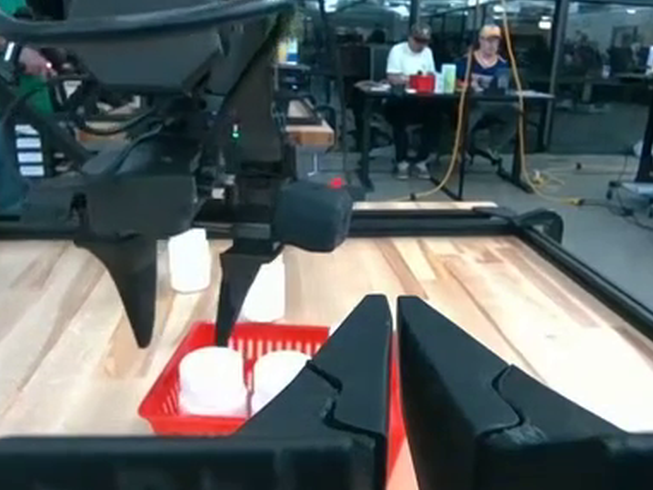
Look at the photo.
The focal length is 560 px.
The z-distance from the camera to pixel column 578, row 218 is 359 centimetres.
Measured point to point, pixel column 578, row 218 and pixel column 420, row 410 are 387 centimetres apart.
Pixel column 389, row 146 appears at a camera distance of 401 centimetres.
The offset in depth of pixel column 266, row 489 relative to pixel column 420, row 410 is -5 centimetres.
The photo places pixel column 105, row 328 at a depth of 51 centimetres.
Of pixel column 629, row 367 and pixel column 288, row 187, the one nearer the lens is pixel column 288, row 187.
